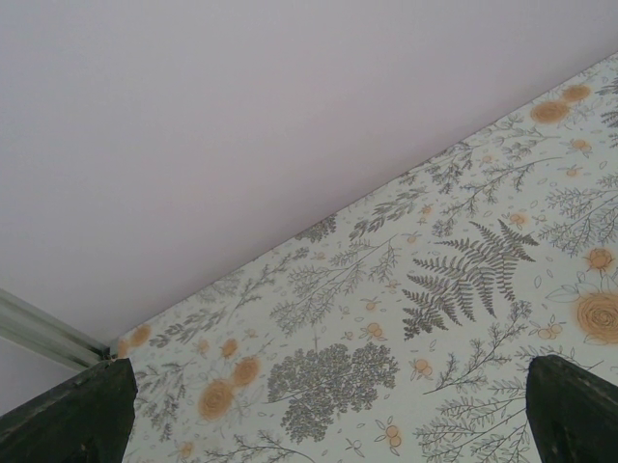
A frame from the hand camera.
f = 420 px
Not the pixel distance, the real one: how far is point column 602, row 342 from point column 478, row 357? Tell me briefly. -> About 9 centimeters apart.
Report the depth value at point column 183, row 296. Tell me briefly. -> I'd estimate 56 centimeters.
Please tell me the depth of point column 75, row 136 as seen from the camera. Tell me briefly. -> About 40 centimeters from the camera.
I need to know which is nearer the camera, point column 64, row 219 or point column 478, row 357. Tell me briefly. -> Point column 478, row 357 is closer.
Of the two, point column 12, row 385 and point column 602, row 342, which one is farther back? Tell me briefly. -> Looks like point column 12, row 385.
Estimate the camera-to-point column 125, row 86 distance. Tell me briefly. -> It's about 38 centimeters away.
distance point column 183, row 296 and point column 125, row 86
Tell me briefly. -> roughly 28 centimeters
